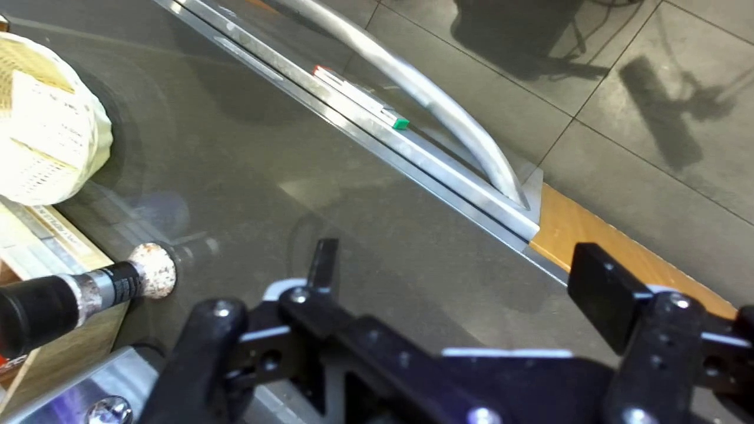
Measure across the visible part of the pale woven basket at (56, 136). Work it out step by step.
Actual span: about 14.1 cm
Edge pixels: (56, 54), (56, 202)
Apparent span = 202 - 54 = 148 px
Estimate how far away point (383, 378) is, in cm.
8.0
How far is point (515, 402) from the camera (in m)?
0.080
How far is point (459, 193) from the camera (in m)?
0.371
